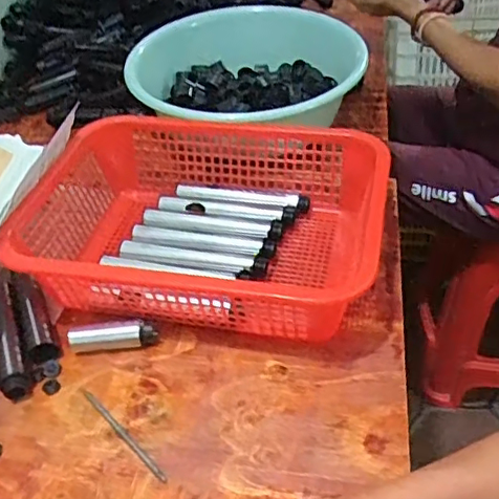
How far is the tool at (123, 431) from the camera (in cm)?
49.0
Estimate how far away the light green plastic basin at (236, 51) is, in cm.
78.1
